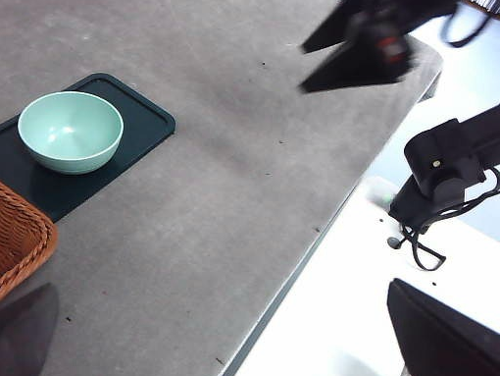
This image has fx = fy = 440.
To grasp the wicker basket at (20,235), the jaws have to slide left.
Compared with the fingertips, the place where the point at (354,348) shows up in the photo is lower.
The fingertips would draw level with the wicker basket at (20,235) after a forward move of 31 cm.
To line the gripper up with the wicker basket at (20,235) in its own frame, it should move 21 cm to the left and 14 cm down.
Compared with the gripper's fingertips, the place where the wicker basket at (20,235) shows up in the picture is higher.
